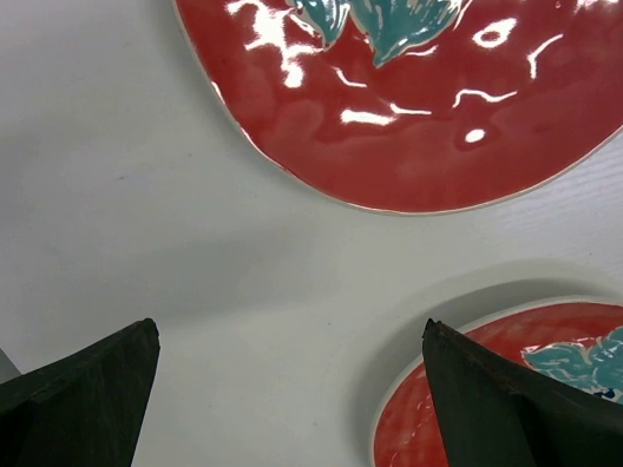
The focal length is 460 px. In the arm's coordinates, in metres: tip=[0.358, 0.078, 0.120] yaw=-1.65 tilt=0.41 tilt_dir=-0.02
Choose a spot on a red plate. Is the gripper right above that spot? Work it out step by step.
Red plate: at (472, 118)
Going straight down, the gripper lands at: (302, 217)
Offset right in the picture ≈ 0.080 m
Offset up in the picture ≈ 0.053 m
Picture right, in the arm's axes = (cos(yaw), sin(yaw)) = (cos(-1.65), sin(-1.65)) = (-0.079, -0.997)
Picture up, in the arm's axes = (-sin(yaw), cos(yaw)) = (0.997, -0.079)
Move = offset right * picture right + offset up * picture up = 0.080 * (-0.079, -0.997) + 0.053 * (0.997, -0.079) = (0.047, -0.084) m
New position = tip + move = (0.358, 0.078) + (0.047, -0.084) = (0.405, -0.006) m
Distance to move = sqrt(0.047^2 + (-0.084)^2) = 0.096 m
Lined up (within 0.02 m)? 0.096 >= 0.02, so no
